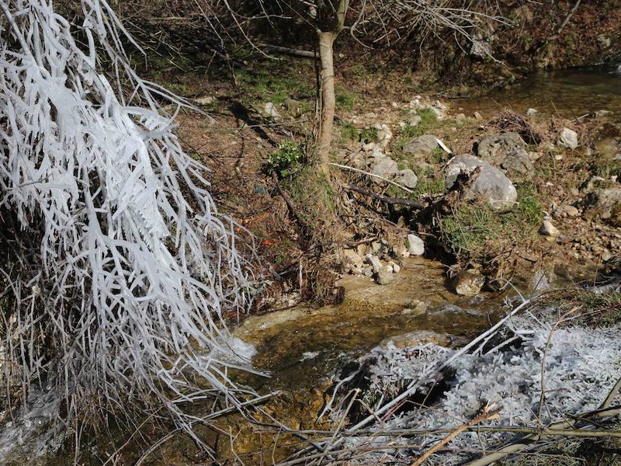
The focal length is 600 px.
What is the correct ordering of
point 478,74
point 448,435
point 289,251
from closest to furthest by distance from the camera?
point 448,435, point 289,251, point 478,74

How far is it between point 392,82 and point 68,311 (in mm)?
6735

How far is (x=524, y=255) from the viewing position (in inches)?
222

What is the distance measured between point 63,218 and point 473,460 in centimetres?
243

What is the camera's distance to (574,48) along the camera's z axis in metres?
9.98

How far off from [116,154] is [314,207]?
290cm

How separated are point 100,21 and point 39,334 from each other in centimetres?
199

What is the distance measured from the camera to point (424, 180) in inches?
259

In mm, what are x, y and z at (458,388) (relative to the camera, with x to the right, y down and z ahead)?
(891, 938, 3607)

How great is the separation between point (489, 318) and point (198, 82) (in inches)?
207

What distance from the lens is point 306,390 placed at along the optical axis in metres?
4.29

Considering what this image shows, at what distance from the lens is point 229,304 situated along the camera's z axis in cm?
519

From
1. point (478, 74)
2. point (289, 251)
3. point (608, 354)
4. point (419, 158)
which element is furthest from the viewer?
point (478, 74)

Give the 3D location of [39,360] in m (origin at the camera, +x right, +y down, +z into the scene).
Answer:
(-1.70, 0.80, 3.74)

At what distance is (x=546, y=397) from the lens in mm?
3388

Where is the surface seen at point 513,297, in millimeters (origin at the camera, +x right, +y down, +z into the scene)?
(1769, 558, 5218)

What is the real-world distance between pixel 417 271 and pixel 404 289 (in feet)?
1.11

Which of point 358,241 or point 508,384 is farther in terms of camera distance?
point 358,241

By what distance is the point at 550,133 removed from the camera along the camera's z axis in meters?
7.32

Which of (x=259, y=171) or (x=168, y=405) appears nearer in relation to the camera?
(x=168, y=405)

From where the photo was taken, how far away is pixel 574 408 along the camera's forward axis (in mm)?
3279

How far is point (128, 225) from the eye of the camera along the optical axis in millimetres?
3334

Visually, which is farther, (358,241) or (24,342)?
(358,241)
